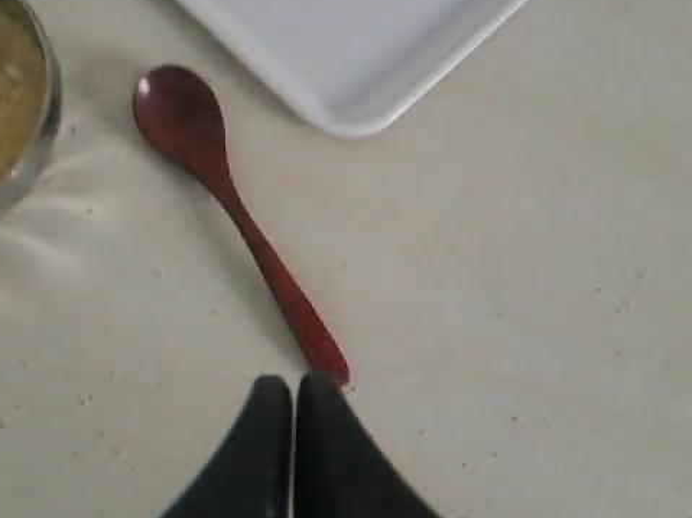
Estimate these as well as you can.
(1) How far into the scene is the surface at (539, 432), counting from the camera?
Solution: 330mm
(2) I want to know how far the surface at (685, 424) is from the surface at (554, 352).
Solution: 64mm
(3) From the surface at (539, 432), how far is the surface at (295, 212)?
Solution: 150mm
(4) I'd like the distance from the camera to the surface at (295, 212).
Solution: 346mm
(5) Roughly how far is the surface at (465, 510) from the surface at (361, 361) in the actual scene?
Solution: 77mm
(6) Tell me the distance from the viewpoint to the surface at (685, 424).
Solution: 337mm
